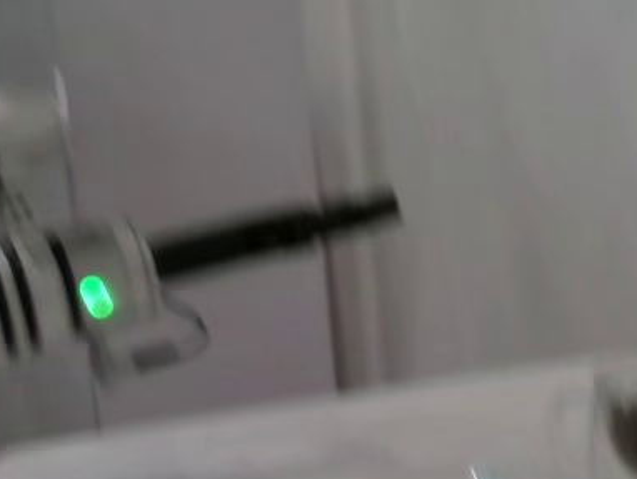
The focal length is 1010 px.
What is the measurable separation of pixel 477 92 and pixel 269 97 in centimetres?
52.6

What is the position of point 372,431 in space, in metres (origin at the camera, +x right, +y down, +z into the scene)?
(0.038, 0.135, 0.714)

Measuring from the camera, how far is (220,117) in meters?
1.660

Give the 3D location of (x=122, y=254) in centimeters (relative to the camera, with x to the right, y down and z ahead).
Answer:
(-10.1, 0.8, 53.5)

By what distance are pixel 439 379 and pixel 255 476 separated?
899 mm

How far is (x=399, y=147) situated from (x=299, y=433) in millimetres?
853

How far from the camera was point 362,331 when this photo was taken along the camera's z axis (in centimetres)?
180.2

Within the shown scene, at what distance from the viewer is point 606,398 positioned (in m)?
0.493

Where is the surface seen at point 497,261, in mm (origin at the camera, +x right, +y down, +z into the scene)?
(226, 28, 1259)

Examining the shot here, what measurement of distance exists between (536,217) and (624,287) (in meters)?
0.175

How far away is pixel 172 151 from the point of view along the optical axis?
165.0 centimetres

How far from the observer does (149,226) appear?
165.9cm

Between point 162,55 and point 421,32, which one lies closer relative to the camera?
point 421,32

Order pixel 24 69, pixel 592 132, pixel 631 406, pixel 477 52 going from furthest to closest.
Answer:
pixel 24 69
pixel 477 52
pixel 592 132
pixel 631 406

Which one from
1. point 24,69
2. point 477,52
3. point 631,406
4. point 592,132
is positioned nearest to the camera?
point 631,406

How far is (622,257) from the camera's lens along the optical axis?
3.234 ft

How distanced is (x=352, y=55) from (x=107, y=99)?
1.303 feet

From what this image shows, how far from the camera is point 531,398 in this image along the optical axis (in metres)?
0.742

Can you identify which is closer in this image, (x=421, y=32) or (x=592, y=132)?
(x=592, y=132)

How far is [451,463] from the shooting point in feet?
2.071

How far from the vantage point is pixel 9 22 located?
1.579m

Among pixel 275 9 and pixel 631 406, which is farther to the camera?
pixel 275 9

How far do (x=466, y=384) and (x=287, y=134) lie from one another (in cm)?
95.7
